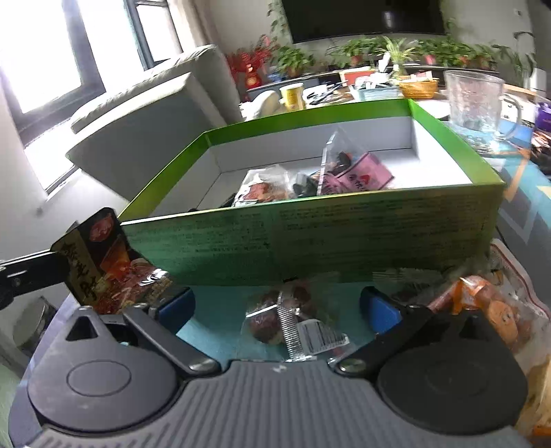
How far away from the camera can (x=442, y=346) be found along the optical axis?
54 millimetres

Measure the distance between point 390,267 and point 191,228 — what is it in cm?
12.5

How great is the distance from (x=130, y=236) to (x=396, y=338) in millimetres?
184

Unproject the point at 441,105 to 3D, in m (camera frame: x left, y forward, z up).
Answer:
(-0.589, 0.706, 0.445)

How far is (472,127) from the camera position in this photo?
0.753 ft

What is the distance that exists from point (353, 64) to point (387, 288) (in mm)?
2393

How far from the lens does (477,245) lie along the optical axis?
0.123 metres

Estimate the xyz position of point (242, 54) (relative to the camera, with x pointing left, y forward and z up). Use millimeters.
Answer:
(338, 2040, 1677)

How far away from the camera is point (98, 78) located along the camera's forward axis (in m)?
1.016

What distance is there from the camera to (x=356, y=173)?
0.158 meters

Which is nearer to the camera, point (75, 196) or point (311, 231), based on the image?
point (311, 231)

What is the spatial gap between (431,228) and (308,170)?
0.195 meters

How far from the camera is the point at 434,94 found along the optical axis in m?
0.767

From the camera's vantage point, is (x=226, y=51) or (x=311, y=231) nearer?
(x=311, y=231)

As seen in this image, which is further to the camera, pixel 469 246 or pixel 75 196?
pixel 75 196

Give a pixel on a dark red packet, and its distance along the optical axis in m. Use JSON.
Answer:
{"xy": [103, 262], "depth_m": 0.146}

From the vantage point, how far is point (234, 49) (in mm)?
2069

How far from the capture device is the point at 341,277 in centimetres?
15.9
